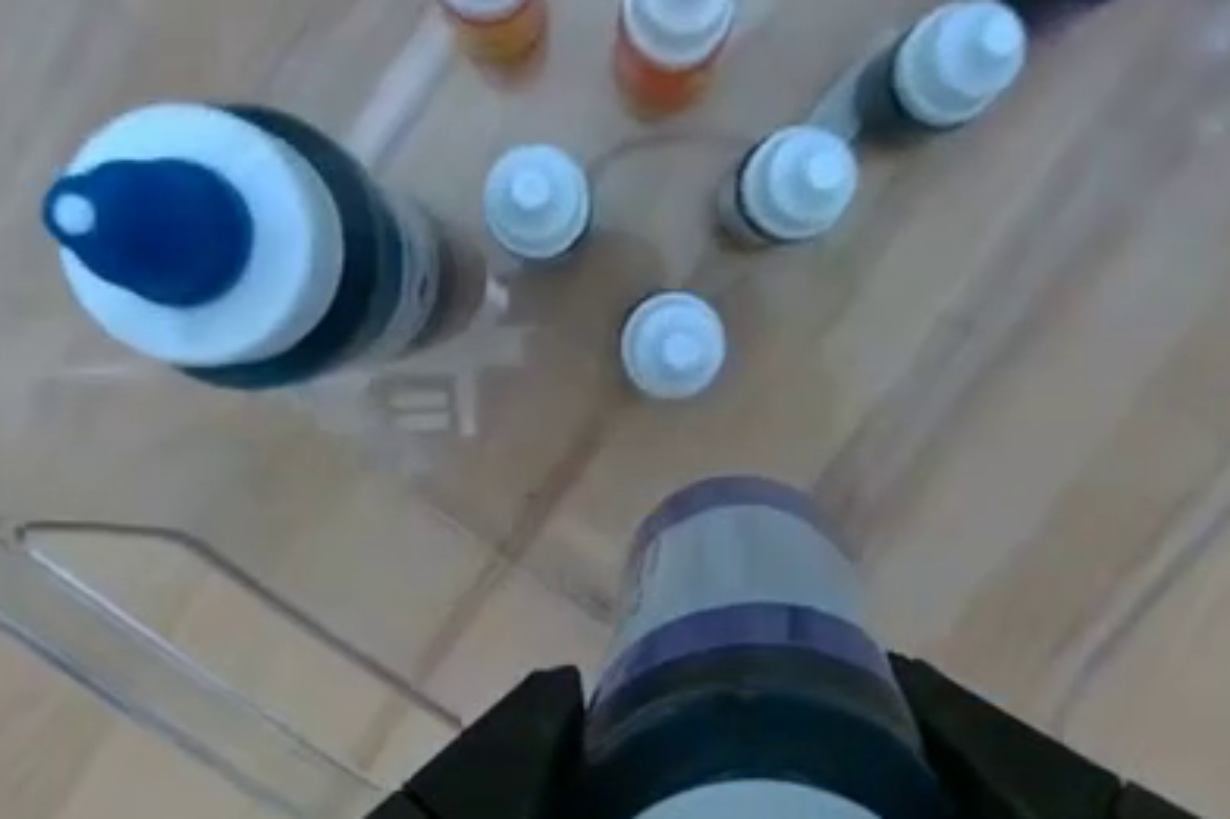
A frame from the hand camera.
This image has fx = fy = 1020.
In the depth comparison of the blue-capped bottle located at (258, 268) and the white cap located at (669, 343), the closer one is the blue-capped bottle.
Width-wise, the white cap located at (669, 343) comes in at 2 cm.
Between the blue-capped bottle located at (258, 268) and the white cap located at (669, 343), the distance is 8 cm.
